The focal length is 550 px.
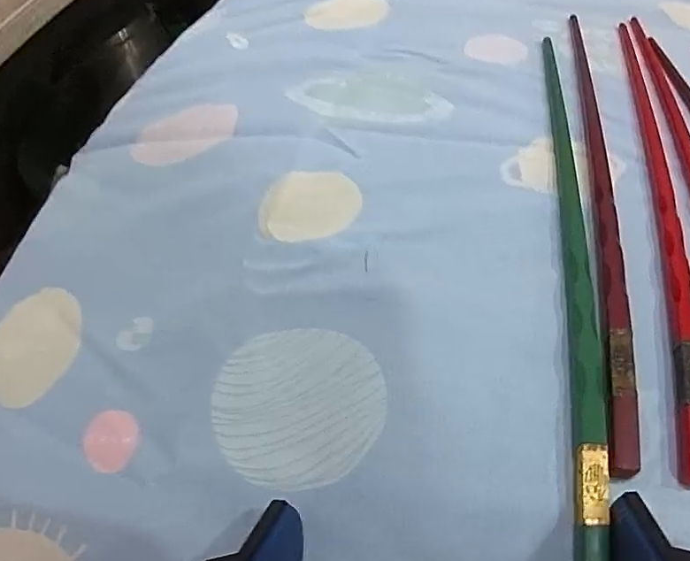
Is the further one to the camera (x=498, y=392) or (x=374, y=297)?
(x=374, y=297)

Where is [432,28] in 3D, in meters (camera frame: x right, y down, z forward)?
(0.038, -0.129, 0.254)

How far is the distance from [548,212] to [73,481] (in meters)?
0.168

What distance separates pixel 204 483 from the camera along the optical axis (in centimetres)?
13.1

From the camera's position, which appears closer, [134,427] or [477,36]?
[134,427]

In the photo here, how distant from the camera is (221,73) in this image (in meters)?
0.256

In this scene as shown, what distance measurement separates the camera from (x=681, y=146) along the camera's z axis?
0.177 meters

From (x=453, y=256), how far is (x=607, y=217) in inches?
2.05

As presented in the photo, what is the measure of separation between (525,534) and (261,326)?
0.300 ft

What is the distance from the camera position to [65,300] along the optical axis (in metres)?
0.180

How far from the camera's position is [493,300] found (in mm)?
149

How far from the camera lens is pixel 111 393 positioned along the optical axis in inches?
6.02

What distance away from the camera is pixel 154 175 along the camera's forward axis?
8.36 inches

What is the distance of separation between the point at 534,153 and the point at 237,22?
203 millimetres

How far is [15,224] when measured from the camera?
531 mm

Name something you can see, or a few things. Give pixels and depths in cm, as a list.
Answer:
- tablecloth (293, 228): 17.8 cm

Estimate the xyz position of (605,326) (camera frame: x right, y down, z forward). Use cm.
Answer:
(7.1, 1.1, 13.7)

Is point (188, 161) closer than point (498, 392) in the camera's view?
No
